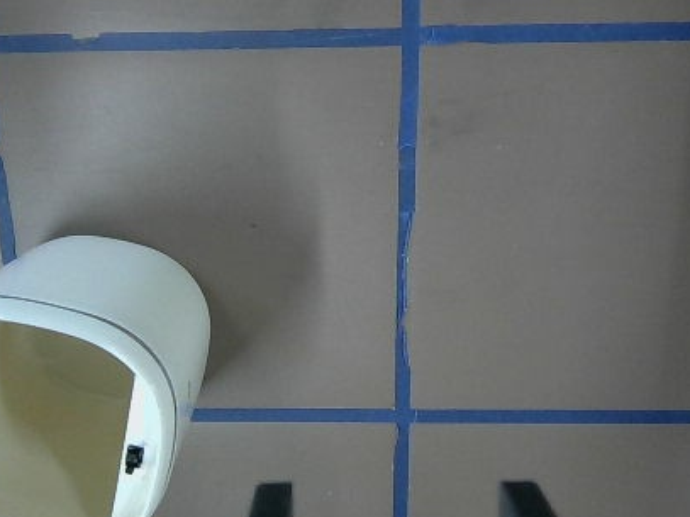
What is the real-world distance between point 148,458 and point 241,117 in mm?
193

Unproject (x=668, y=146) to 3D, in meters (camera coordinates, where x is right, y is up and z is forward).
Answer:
(0.184, 0.064, 0.445)

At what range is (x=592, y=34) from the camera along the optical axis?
1.394 ft

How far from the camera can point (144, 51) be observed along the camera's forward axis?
1.433 ft

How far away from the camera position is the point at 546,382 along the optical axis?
0.50 metres

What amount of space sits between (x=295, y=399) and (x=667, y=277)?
9.52 inches

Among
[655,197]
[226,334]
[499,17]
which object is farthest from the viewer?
[226,334]

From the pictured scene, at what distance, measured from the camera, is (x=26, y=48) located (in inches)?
17.25

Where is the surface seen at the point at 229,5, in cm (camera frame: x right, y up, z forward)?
(-6.3, 13.9, 42.7)

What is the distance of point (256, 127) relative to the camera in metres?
0.45

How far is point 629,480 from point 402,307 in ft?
0.64

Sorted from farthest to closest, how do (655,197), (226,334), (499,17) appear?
1. (226,334)
2. (655,197)
3. (499,17)

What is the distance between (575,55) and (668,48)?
0.05 metres

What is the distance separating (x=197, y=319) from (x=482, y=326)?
0.17 m

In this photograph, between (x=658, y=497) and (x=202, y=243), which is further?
(x=658, y=497)

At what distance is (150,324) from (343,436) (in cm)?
18.4

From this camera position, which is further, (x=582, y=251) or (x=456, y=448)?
(x=456, y=448)

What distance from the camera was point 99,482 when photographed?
1.475 feet

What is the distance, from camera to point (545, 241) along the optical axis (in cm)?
46.7

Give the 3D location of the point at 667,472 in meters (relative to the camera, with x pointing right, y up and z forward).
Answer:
(0.211, -0.140, 0.517)

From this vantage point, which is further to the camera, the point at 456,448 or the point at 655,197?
the point at 456,448

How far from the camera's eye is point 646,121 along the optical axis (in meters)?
0.44

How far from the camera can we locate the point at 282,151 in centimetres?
45.3
